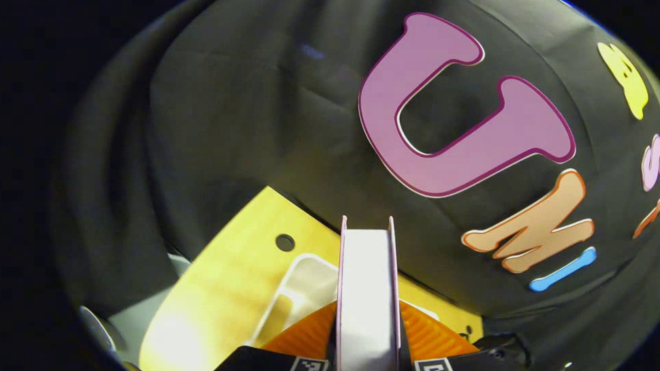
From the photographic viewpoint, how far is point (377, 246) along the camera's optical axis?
13.0cm

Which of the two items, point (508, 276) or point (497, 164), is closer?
point (497, 164)

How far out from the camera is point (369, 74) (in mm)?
345

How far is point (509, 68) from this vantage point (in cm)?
17.6

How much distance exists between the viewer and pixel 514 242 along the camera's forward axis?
34.6 cm

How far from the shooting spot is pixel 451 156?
0.907ft

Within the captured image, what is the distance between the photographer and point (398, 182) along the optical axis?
1.379 ft

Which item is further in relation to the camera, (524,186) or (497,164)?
(524,186)

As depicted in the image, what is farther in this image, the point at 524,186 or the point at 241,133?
the point at 241,133

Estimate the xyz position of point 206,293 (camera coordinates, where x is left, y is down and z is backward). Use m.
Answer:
(0.259, 0.224, -0.333)

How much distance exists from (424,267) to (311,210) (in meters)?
0.383

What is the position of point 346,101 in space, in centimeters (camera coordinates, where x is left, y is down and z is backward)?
(-2.4, -18.2, -38.6)

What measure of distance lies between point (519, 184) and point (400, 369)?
40.7cm

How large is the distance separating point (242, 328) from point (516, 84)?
634mm

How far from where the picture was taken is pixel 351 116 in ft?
1.314

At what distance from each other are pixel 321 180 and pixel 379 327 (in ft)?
1.464

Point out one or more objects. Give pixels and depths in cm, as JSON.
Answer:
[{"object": "table", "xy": [222, 302], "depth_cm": 33.8}, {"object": "book", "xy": [368, 316], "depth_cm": 9.3}]

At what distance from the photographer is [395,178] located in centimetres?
41.7
